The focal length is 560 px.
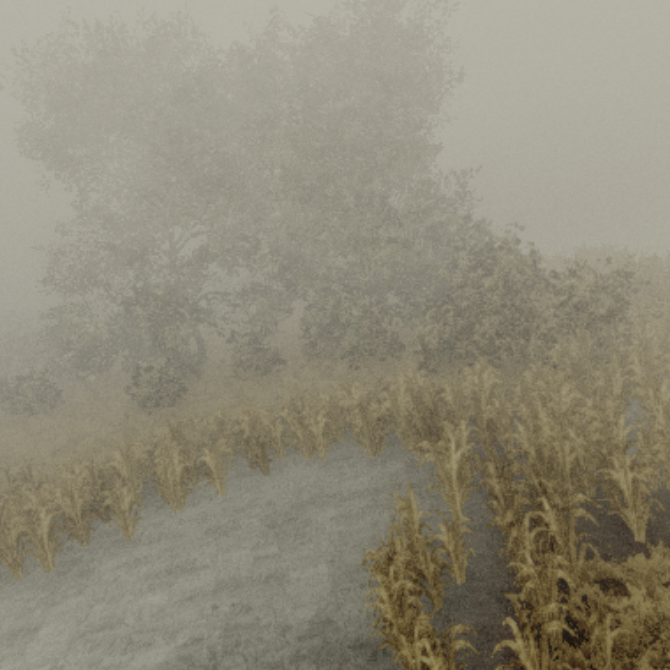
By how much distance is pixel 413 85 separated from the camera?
80.4 feet

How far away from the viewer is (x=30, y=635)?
38.1 ft

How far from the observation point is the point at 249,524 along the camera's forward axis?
46.0ft

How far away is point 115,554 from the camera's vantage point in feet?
45.6

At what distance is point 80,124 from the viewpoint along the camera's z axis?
2272 cm

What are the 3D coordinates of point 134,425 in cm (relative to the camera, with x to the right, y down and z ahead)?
(-768, 335, 2183)

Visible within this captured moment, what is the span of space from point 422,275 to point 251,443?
12412mm

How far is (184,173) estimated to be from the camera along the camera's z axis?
22545 mm

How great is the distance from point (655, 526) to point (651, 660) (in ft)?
11.0

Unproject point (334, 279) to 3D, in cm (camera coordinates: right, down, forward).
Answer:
(-7, -264, 2550)

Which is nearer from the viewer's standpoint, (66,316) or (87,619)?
(87,619)

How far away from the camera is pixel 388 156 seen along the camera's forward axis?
79.7ft

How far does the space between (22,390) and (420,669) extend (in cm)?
2410

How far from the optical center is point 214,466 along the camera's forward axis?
609 inches

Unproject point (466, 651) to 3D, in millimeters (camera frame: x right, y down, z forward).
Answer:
(1949, 4673, 9077)

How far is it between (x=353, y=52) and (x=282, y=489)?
17.9 meters

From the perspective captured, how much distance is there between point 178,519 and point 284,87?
18.9 metres

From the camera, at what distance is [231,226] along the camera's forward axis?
100 ft

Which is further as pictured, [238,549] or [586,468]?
[238,549]

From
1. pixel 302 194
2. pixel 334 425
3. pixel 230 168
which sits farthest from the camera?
pixel 230 168

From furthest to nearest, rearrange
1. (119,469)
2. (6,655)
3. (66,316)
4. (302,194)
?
1. (66,316)
2. (302,194)
3. (119,469)
4. (6,655)

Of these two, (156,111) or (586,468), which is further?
(156,111)

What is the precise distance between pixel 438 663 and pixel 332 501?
279 inches
